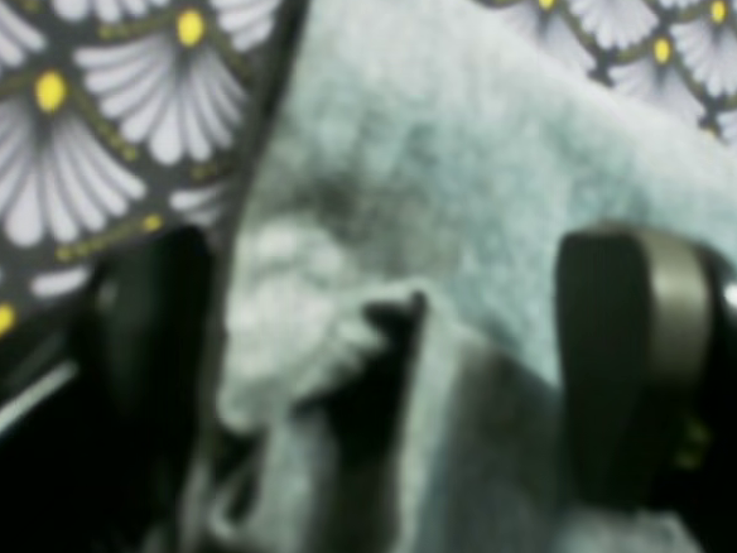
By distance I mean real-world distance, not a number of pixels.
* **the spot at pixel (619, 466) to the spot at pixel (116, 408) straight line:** 63 mm
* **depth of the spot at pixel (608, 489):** 87 mm
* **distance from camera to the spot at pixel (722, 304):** 81 mm
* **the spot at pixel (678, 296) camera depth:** 80 mm
